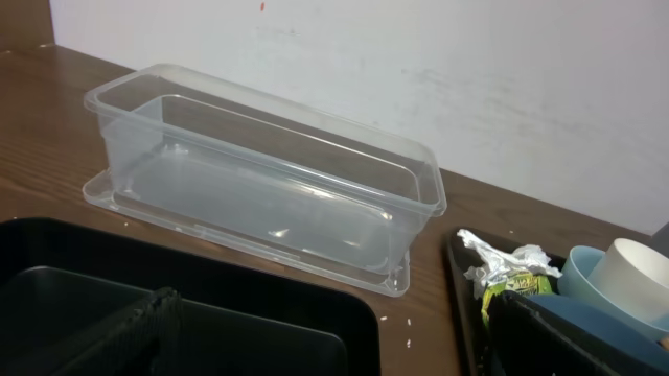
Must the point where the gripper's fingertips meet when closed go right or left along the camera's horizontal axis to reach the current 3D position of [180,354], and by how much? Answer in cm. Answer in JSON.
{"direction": "left", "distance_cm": 10.5}

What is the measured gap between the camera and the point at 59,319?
226 mm

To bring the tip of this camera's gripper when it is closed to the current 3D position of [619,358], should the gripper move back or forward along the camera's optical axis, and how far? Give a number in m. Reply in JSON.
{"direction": "back", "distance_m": 0.036}

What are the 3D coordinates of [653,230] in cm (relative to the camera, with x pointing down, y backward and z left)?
(8.0, -65.6, -61.8)

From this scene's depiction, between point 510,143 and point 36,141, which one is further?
point 510,143

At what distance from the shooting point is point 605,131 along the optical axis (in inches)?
22.41

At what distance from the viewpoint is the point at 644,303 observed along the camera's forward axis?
13.11 inches

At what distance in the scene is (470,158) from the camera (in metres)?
0.617

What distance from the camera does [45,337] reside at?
214mm

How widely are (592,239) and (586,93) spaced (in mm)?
240

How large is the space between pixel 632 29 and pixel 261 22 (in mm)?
556

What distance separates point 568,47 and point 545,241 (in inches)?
11.75

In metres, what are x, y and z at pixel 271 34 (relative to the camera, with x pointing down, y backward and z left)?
(-0.248, -0.544, 0.106)

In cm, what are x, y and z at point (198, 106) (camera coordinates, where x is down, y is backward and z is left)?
(-9.6, -39.1, 16.1)

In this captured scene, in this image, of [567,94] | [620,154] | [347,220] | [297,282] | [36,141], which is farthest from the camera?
[620,154]

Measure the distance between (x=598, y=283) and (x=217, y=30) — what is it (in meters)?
0.622

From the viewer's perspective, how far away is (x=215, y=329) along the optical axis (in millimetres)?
249

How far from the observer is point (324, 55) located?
551mm

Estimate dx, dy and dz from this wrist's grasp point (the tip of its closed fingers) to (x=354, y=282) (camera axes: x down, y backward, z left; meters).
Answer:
(0.056, -0.230, -0.018)

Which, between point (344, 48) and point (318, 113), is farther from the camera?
point (344, 48)

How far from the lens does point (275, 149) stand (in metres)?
0.408

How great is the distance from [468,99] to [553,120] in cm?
14.9

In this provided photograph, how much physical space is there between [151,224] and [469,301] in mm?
321

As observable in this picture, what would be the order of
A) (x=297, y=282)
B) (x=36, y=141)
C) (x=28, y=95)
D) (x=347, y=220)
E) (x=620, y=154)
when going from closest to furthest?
1. (x=297, y=282)
2. (x=347, y=220)
3. (x=36, y=141)
4. (x=28, y=95)
5. (x=620, y=154)

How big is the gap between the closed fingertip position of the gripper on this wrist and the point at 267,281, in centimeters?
17.0

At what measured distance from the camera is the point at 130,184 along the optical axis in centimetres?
32.3

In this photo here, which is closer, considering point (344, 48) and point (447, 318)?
point (447, 318)
